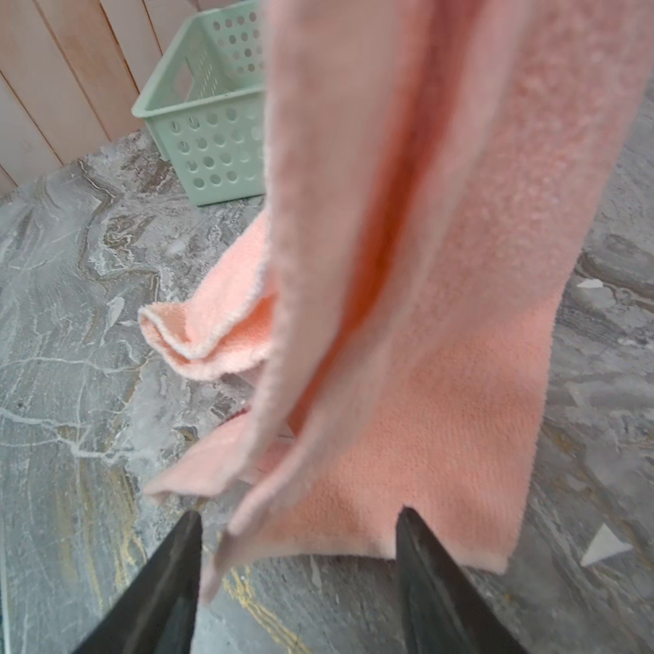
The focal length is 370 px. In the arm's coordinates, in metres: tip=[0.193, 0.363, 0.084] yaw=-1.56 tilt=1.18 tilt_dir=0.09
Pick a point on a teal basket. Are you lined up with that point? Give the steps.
Teal basket: at (200, 103)
Going straight down, the gripper lands at: (328, 574)
Gap right in the picture: about -0.065 m
Gap up in the picture: about 0.257 m
Picture right, in the arm's axes = (cos(yaw), sin(yaw)) = (cos(-1.56), sin(-1.56)) = (0.011, -1.000)
Picture up, in the arm's axes = (-sin(yaw), cos(yaw)) = (1.000, 0.011)
Move = gap right * picture right + gap up * picture up = -0.065 * (0.011, -1.000) + 0.257 * (1.000, 0.011) = (0.256, 0.068) m
Goal = tip + move = (0.193, 0.363) + (0.256, 0.068) = (0.449, 0.431) m
Distance to move = sqrt(0.256^2 + 0.068^2) = 0.265 m
Lined up (within 0.02 m)? 0.265 >= 0.02, so no
